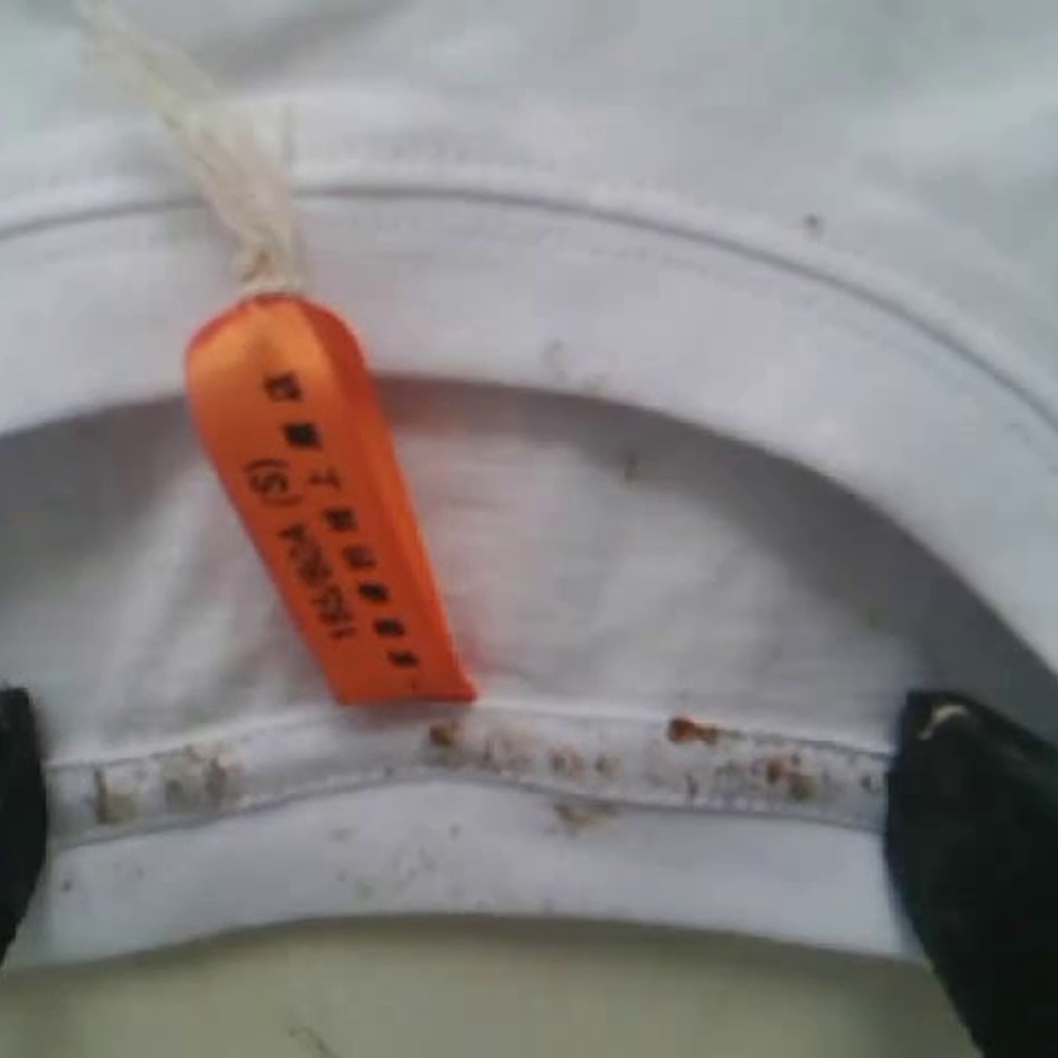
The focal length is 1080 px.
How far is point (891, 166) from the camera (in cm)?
10.6
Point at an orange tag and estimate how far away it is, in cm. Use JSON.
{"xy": [285, 413], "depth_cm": 9.3}
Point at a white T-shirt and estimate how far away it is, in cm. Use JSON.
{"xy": [761, 309], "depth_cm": 10.6}
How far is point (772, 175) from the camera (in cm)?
10.6
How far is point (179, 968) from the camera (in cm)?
13.2
